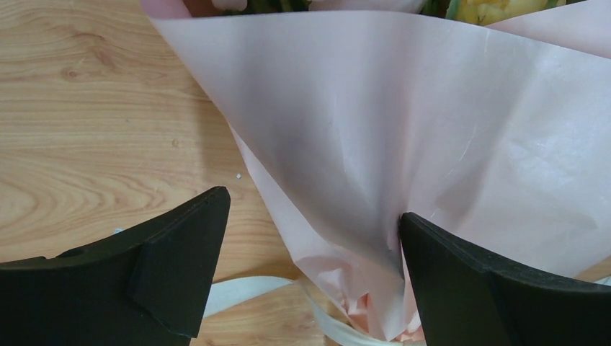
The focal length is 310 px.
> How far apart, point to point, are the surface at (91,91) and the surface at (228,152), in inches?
Roughly 3.0 inches.
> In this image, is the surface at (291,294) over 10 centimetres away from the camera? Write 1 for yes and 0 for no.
1
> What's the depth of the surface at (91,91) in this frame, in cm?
Roughly 16.4 centimetres from the viewpoint.
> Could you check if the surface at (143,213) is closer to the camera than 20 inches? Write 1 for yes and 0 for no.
1
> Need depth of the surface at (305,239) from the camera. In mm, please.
Approximately 198 millimetres.
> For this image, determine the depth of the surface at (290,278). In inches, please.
It's 8.9 inches away.
